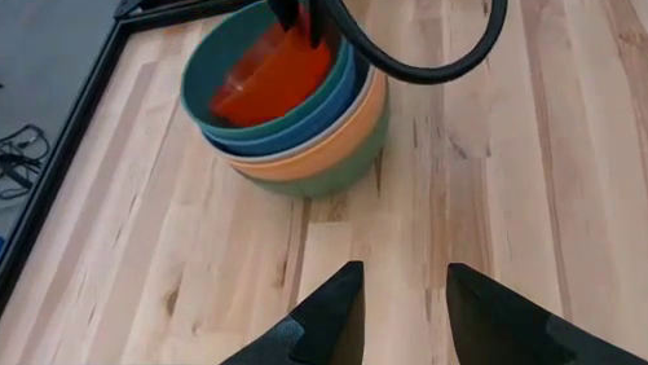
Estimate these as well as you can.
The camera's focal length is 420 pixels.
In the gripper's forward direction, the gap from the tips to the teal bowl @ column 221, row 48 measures 31.5 cm.
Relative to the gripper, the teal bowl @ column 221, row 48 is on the left.
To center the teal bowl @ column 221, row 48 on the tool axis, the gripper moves 14.9 cm to the left and 6.3 cm up.
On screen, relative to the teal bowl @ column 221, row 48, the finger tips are lower.
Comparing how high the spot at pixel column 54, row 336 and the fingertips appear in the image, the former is lower.
